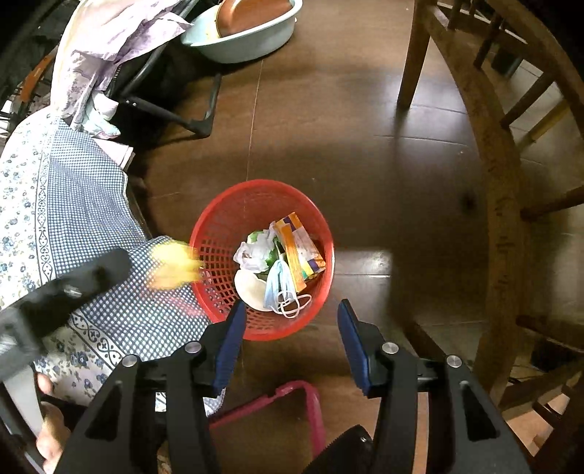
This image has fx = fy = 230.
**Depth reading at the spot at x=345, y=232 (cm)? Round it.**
43

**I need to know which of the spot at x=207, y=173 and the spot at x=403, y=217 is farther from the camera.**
spot at x=207, y=173

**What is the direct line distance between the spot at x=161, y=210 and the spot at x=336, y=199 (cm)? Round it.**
48

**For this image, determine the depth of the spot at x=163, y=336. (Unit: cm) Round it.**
23

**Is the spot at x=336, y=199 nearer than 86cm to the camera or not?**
Yes

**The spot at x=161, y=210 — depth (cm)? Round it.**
55

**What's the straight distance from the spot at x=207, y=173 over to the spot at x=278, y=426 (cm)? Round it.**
67

